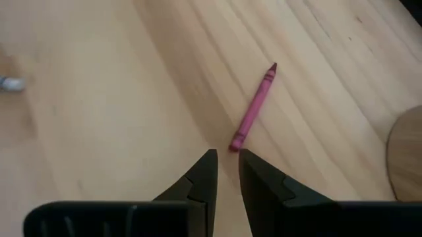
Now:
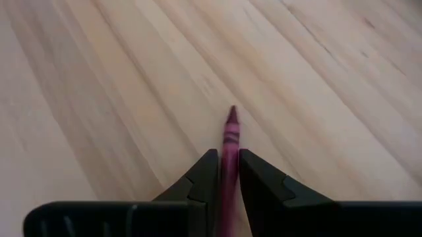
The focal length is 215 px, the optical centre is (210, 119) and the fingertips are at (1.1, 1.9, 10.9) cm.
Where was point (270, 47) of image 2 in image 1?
[290, 28]
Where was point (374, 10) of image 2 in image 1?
[364, 10]
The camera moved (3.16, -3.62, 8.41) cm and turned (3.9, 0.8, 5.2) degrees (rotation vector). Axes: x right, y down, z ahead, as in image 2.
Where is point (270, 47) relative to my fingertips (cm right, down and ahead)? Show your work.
In image 1: (290, 28)
Lens distortion: small
With the camera's turn undone = (290, 28) rotated by (-3.9, -0.8, -5.2) degrees = (277, 39)
Parallax in y = 39 − 47 = -8 px, too small to triangulate
Depth ≈ 14.0 cm
Right of the camera = (x − centre x) × depth ÷ focal length = (270 − 210) × 14.0 ÷ 215 = 3.9 cm
Down from the camera = (y − centre y) × depth ÷ focal length = (47 − 119) × 14.0 ÷ 215 = -4.7 cm
Offset = (right, down, depth) − fingertips = (3.9, -4.7, 14.0) − (1.1, 1.9, 10.9) = (2.8, -6.6, 3.1) cm
If I closed now, would that point be between the fingertips? no
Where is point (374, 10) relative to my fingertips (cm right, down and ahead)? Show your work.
In image 1: (364, 10)
Lens distortion: small
With the camera's turn undone = (364, 10) rotated by (-3.9, -0.8, -5.2) degrees = (345, 16)
Parallax in x = 345 − 374 = -29 px
Pixels from centre = 345 − 210 = 135 px
Depth = (focal length × move right − pixels from centre × move ahead) ÷ parallax = (215 × 3.16 − 135 × 8.41) ÷ (-29) = (679.4 − 1135.35) ÷ (-29) = -455.95 ÷ (-29) = 15.7 cm
Right of the camera ≈ 12.2 cm
Down from the camera ≈ -8.1 cm
Offset = (right, down, depth) − fingertips = (12.2, -8.1, 15.7) − (1.1, 1.9, 10.9) = (11.1, -10.0, 4.8) cm
If I closed now, would that point be between the fingertips? no
